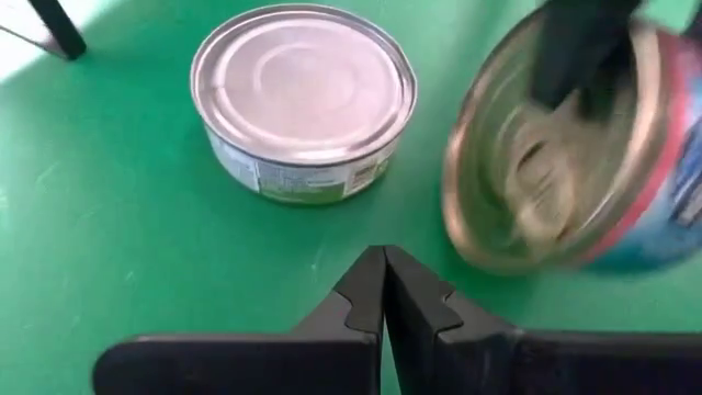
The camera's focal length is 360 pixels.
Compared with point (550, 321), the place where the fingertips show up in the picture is higher.
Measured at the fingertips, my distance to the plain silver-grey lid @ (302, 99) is 3 in.
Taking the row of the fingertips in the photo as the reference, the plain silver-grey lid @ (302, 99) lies above it.
